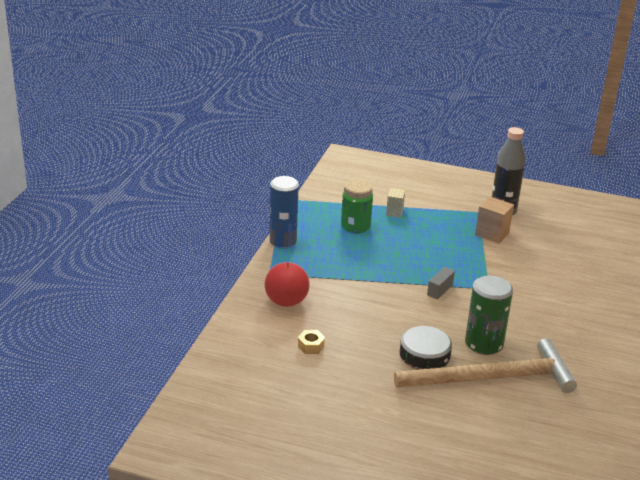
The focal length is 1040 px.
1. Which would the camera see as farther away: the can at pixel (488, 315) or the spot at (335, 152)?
the spot at (335, 152)
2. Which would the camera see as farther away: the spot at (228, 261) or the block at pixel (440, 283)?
the spot at (228, 261)
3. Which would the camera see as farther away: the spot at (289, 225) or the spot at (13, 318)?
the spot at (13, 318)
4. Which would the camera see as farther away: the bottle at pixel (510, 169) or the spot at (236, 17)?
the spot at (236, 17)
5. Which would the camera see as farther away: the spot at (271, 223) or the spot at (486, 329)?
the spot at (271, 223)
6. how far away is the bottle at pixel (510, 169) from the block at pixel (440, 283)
0.35 metres
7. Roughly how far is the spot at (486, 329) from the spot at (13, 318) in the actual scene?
1.67 metres
